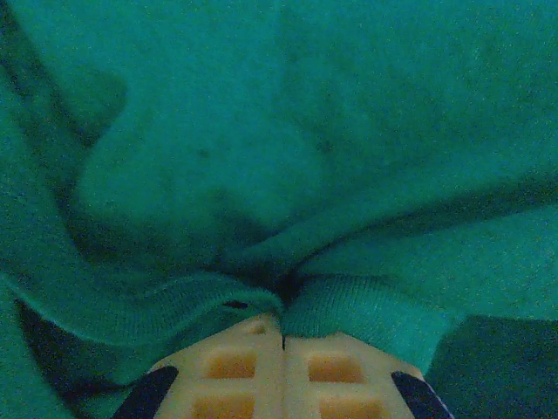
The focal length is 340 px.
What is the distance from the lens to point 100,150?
3.33 inches

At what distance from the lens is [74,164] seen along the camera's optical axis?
0.088 metres

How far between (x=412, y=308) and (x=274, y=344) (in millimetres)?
31

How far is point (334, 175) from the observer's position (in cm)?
9.2

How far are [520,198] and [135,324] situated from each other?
9.2cm

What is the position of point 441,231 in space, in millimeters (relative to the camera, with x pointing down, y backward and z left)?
(5, -76, -37)

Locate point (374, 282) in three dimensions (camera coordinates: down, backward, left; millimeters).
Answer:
(16, -76, -21)

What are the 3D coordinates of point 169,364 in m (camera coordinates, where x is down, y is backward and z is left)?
(0.030, -0.065, 0.021)

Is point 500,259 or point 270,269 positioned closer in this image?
point 500,259

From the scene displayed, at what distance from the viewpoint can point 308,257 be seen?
89 millimetres

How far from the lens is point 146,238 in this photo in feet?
0.308

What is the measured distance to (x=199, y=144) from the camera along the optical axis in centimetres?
9.0

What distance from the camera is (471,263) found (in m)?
0.070

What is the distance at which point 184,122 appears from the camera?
8.8 centimetres

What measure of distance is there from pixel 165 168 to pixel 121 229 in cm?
2.0

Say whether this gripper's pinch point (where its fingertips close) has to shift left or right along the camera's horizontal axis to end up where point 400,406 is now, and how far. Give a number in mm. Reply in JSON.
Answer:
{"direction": "right", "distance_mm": 18}

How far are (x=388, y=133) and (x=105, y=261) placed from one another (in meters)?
0.084

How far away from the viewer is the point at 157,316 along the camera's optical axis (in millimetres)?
81

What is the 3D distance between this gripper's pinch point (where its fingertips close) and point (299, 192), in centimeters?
3.9

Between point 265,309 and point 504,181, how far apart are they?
0.063 m

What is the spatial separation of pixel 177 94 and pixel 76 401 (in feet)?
0.290

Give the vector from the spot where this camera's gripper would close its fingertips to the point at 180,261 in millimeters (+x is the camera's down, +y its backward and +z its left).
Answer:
(-19, -5, 30)
